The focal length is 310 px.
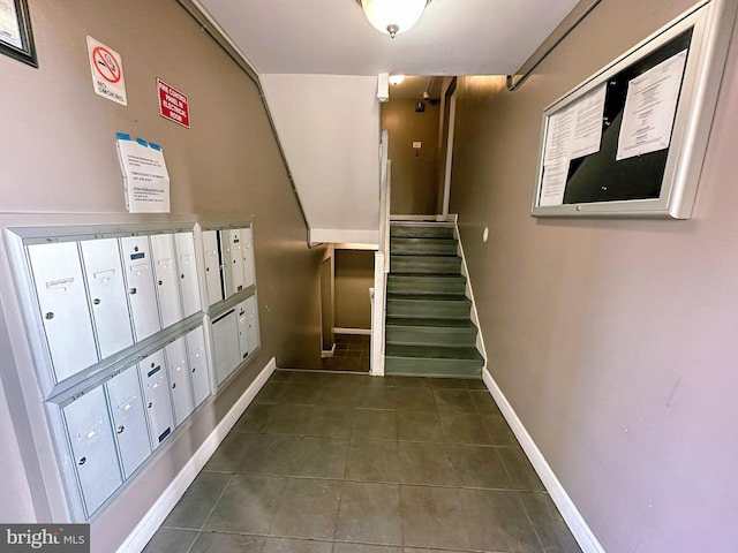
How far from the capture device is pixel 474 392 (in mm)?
2436

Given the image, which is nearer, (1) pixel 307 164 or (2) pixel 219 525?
(2) pixel 219 525

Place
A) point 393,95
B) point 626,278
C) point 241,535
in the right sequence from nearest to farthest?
point 626,278, point 241,535, point 393,95

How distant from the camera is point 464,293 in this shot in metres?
3.35

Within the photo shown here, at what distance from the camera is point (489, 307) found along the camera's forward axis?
8.58 ft

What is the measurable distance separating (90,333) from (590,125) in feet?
6.63

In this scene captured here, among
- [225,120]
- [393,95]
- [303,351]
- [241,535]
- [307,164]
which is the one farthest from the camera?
[393,95]

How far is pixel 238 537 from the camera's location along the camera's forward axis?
132 cm

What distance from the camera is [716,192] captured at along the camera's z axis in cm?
82

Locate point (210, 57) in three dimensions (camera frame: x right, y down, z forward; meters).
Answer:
(-0.86, -1.19, 1.68)

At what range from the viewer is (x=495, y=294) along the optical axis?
2.48 m

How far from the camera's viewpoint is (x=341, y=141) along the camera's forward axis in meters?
2.69

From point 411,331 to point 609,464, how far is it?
1820 mm

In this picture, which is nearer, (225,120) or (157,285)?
(157,285)

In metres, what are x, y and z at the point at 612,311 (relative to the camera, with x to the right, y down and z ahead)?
(0.93, 0.13, 1.18)

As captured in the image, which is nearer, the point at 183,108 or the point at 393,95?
the point at 183,108

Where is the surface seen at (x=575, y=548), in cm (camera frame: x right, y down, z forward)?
(86, 114, 130)

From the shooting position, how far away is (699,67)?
2.74ft

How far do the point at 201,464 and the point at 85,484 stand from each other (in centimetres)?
75

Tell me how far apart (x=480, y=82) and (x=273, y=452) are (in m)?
3.62

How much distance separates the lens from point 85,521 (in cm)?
101

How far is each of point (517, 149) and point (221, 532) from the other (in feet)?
8.71

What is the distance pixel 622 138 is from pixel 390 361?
2.13 metres
